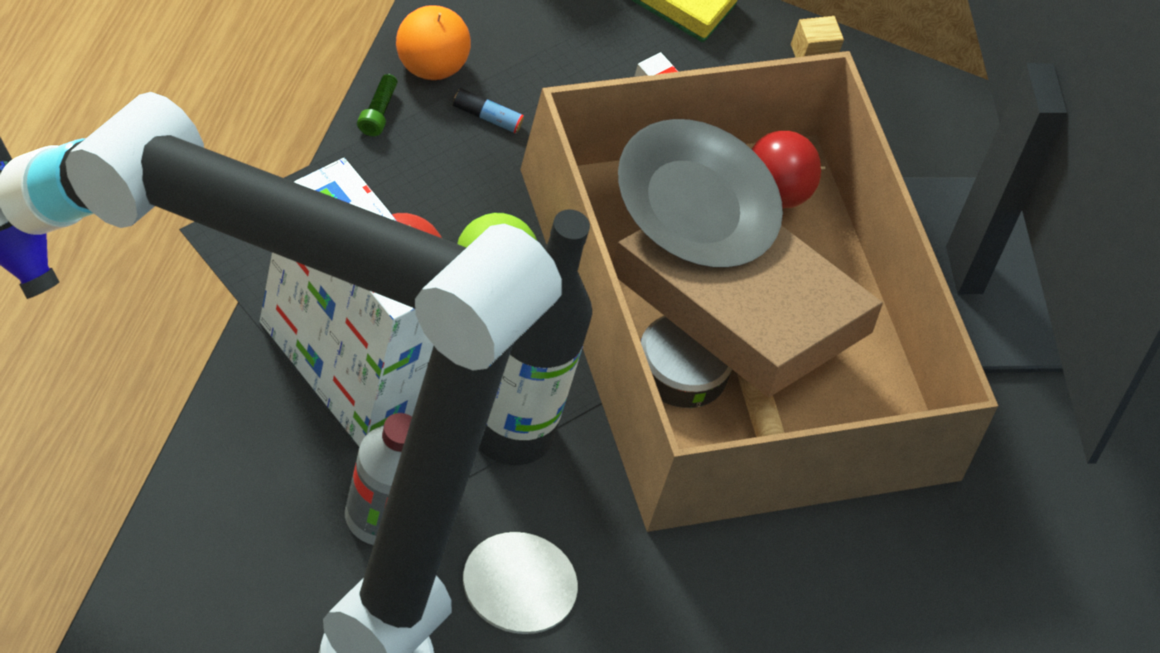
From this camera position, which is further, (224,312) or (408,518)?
(224,312)

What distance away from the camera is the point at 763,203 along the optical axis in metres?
3.189

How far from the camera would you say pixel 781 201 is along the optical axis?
10.643 feet

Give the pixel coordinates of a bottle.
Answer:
(543, 358)

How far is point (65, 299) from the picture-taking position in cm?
414.7

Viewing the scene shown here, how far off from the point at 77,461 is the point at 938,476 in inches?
49.13

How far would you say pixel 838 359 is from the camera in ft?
10.549

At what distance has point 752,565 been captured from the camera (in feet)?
10.086

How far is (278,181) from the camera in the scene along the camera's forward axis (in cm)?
259.5

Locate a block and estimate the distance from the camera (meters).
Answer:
(817, 36), 3.391 meters

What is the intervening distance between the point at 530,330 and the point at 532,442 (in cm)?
16.2

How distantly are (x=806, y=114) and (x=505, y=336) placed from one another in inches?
36.41

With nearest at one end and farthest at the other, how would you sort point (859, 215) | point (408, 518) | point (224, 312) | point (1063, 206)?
1. point (408, 518)
2. point (1063, 206)
3. point (859, 215)
4. point (224, 312)

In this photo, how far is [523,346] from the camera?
295.2 cm

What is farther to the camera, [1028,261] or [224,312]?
[224,312]

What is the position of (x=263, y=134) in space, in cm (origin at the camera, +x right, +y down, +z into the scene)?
(-38.7, -23.5, 434.1)

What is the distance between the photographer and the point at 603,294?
3098 millimetres

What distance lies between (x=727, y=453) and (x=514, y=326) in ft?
1.841

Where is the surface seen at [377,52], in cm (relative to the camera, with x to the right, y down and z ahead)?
(-19.0, -25.7, 333.2)
